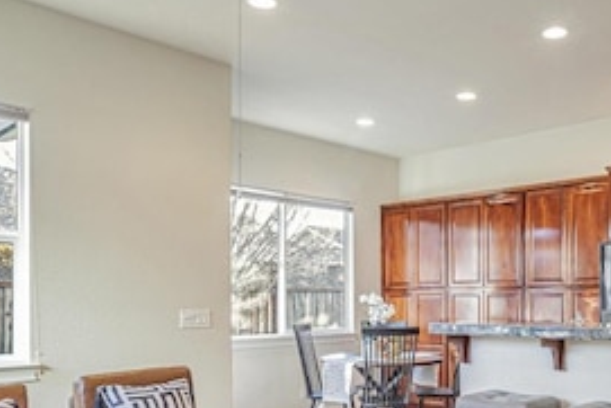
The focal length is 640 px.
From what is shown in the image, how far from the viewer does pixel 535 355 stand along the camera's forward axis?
3.40m

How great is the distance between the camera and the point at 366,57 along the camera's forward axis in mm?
4810

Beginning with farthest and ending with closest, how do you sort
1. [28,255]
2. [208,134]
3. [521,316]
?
[521,316] > [208,134] > [28,255]

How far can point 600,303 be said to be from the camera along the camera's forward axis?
16.9 ft

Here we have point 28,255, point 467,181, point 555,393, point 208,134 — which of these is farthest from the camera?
point 467,181

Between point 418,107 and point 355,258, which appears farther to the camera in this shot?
point 355,258

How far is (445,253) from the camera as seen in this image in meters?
6.85

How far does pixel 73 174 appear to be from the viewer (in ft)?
14.7

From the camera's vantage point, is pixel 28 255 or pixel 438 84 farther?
pixel 438 84

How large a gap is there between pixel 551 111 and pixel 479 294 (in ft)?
6.47

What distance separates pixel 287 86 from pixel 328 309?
2666 millimetres

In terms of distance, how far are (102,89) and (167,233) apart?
3.24 feet

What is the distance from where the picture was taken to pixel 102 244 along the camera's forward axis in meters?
4.51

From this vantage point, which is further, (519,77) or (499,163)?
(499,163)

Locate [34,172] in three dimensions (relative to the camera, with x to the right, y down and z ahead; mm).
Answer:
(-1529, -144, 4340)

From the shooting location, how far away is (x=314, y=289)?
278 inches

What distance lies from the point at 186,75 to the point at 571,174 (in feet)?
11.9

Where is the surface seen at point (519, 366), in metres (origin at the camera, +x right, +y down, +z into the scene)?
(1.23, 0.93, 3.46)

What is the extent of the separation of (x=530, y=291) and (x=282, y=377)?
265 cm

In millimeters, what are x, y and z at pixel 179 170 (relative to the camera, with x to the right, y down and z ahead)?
(-826, -204, 4910)

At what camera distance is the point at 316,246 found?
7.16 meters

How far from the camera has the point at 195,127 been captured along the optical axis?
5.03m

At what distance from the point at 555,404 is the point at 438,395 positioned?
9.15 feet
